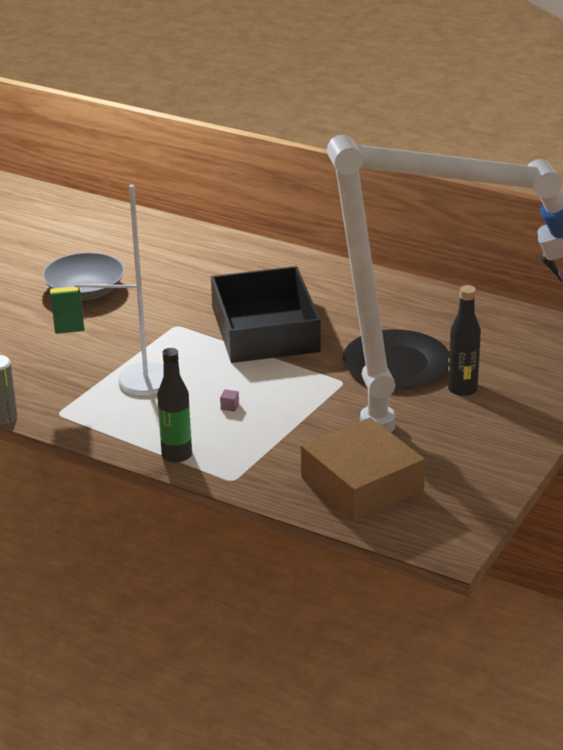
### Measure the cube at (229,400) to the bottle at (174,411), straight line. Round it.
About 0.2 m.

### is the bin at (265,314) more distant from the lens than the bottle at (174,411)
Yes.

### closest to cam between point (267,661) and the cube at (229,400)?
The cube at (229,400).

### Give me the range from the camera to point (130,176). Round it.
About 4.0 m.

### More than 9 m between the camera and point (64,520)?
No.

### What's the range from the camera to point (175,460)? Round it.
About 3.1 m.

### Need depth of point (174,614) from the camera. Round it.
About 4.0 m.

